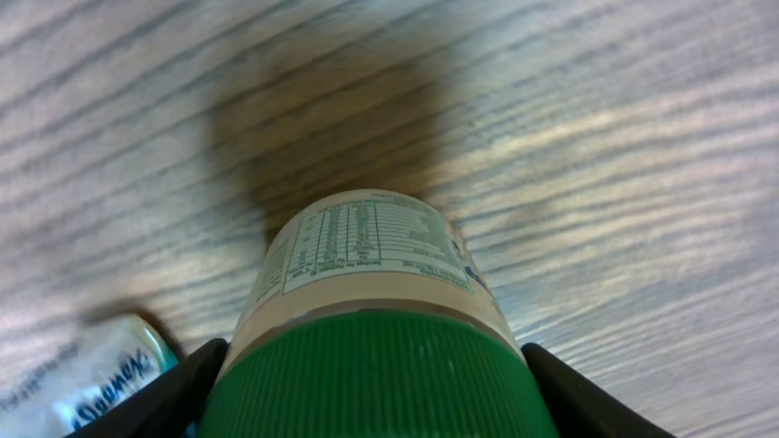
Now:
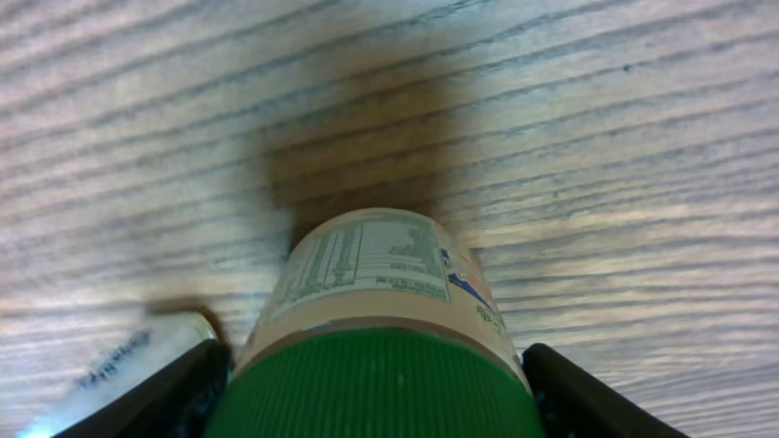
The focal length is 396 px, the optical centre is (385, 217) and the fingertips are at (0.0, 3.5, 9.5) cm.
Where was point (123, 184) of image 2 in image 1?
[15, 193]
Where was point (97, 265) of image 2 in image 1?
[15, 285]
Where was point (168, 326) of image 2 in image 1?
[100, 333]
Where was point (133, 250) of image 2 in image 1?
[47, 261]
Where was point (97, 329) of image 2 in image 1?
[37, 350]
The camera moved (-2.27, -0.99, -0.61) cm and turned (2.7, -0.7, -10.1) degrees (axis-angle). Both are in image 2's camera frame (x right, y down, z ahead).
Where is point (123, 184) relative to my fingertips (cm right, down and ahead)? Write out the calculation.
Same point in image 1: (15, 193)
Lens distortion: small
Without the rotation = (15, 193) rotated by (-2.7, 0.7, 10.1) degrees = (34, 149)
Parallax in x = 34 − 123 = -89 px
Pixels from centre = 34 − 385 = -351 px
Depth = (focal length × move right − pixels from centre × move ahead) / parallax = (396 × (-2.27) − (-351) × (-0.61)) / (-89) = (-898.92 − 214.11) / (-89) = -1113.03 / (-89) = 12.5 cm
Right of the camera = (x − centre x) × depth / focal length = (123 − 385) × 12.5 / 396 = -8.3 cm
Down from the camera = (y − centre y) × depth / focal length = (184 − 217) × 12.5 / 396 = -1.0 cm
Offset = (right, down, depth) − fingertips = (-8.3, -1.0, 12.5) − (0.0, 3.5, 9.5) = (-8.3, -4.5, 3.0) cm
Between the fingers? no
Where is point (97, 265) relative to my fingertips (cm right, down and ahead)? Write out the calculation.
Same point in image 1: (15, 285)
Lens distortion: small
Without the rotation = (15, 285) rotated by (-2.7, 0.7, 10.1) degrees = (14, 238)
Parallax in x = 14 − 97 = -83 px
Pixels from centre = 14 − 385 = -371 px
Depth = (focal length × move right − pixels from centre × move ahead) / parallax = (396 × (-2.27) − (-371) × (-0.61)) / (-83) = (-898.92 − 226.31) / (-83) = -1125.23 / (-83) = 13.6 cm
Right of the camera = (x − centre x) × depth / focal length = (97 − 385) × 13.6 / 396 = -9.9 cm
Down from the camera = (y − centre y) × depth / focal length = (265 − 217) × 13.6 / 396 = 1.6 cm
Offset = (right, down, depth) − fingertips = (-9.9, 1.6, 13.6) − (0.0, 3.5, 9.5) = (-9.9, -1.9, 4.1) cm
Between the fingers? no
